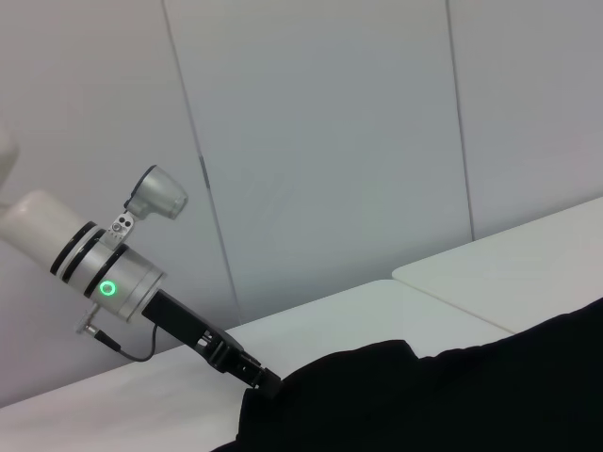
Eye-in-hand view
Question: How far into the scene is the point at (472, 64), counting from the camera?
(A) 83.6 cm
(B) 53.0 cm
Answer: A

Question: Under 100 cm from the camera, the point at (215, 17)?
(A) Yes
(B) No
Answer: A

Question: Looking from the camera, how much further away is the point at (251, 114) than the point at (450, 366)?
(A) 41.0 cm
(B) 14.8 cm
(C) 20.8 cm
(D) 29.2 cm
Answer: C

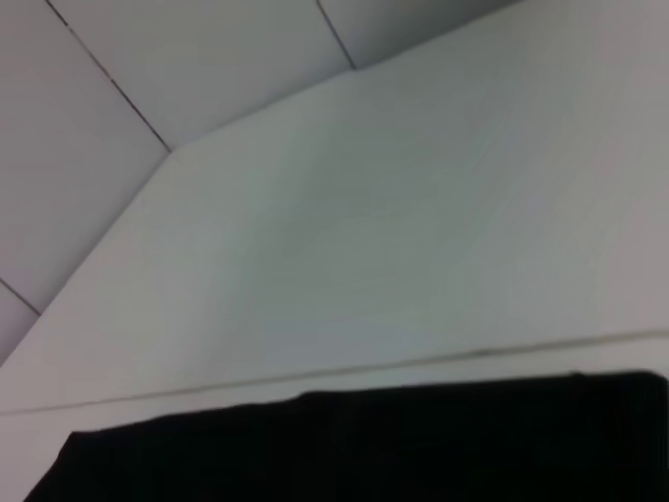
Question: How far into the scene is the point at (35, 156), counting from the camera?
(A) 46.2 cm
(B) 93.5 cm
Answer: B

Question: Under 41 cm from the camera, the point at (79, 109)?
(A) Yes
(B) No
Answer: B

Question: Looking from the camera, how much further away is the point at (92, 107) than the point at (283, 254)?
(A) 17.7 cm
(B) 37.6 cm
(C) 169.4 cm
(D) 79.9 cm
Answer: B

